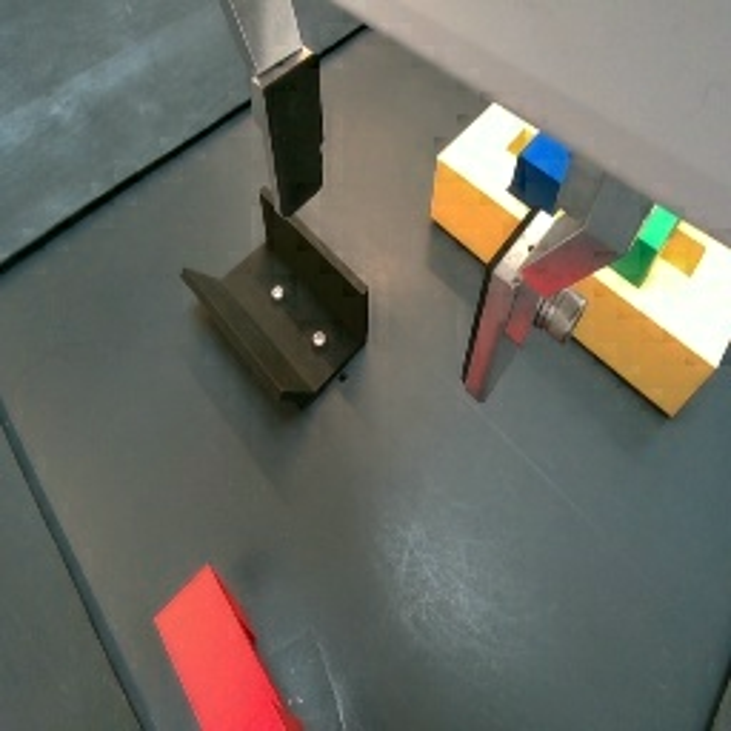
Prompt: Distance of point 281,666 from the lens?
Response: 26.4 cm

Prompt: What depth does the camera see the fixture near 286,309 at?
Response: 36.9 cm

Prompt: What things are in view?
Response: Gripper fingers, a black bracket, a yellow block with slots, blue and green pieces, a red piece, and a dark surface.

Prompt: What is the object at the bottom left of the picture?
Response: A red block-like piece.

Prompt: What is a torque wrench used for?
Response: Tightening bolts to a set torque.

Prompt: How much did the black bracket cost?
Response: The photo can't tell me that.

